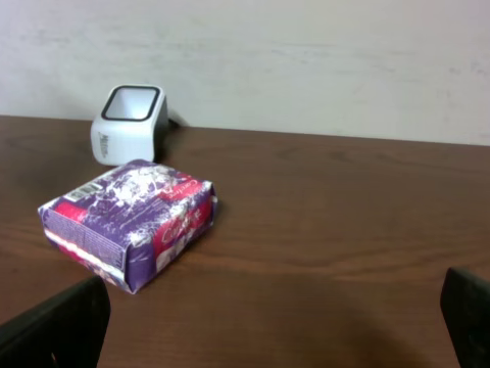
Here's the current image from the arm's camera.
Question: In image coordinates, must the purple snack pack at 123,224 move up or down to reach the white barcode scanner at 130,127?
Answer: up

Question: is the white barcode scanner at 130,127 left of my fingertips?
Answer: yes

Question: Is the purple snack pack at 123,224 positioned to the left of the end effector?
Answer: yes

